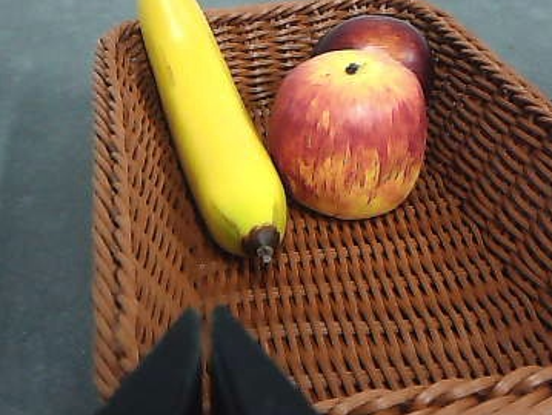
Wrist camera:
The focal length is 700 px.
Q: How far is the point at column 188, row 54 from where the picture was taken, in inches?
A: Around 13.3 in.
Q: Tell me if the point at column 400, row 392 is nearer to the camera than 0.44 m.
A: yes
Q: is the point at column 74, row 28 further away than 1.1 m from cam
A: no
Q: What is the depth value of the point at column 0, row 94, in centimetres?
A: The camera is 45.1 cm from the point at column 0, row 94.
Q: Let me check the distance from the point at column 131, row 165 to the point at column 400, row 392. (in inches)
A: Best guess: 5.6 in.
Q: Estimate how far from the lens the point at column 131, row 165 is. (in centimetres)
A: Depth: 27.8 cm.
